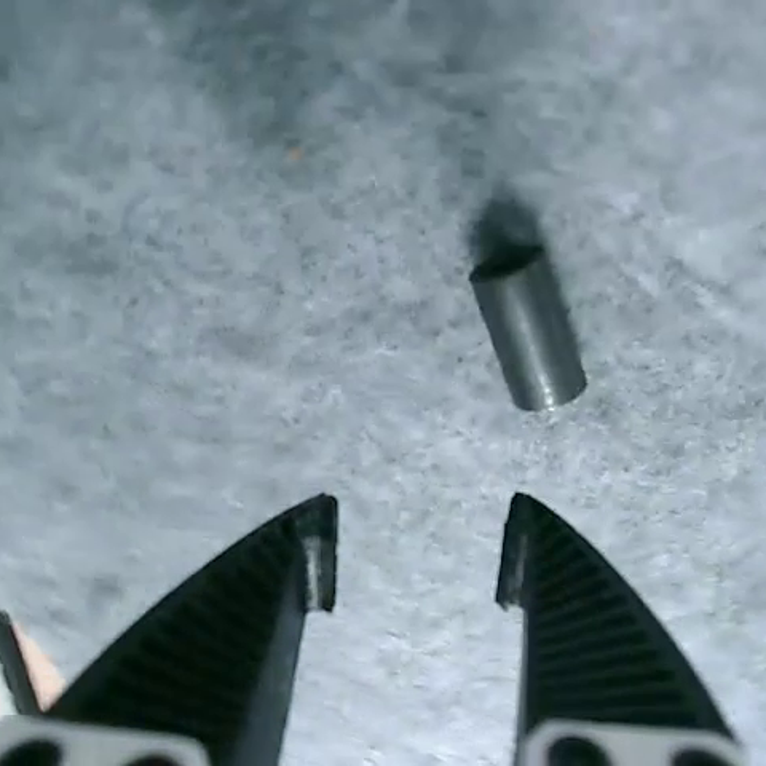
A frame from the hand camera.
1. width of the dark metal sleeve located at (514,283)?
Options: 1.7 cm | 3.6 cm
1.7 cm
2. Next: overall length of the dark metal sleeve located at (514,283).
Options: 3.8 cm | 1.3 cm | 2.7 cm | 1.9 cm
3.8 cm
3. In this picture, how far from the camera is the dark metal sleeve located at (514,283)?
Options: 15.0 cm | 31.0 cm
15.0 cm
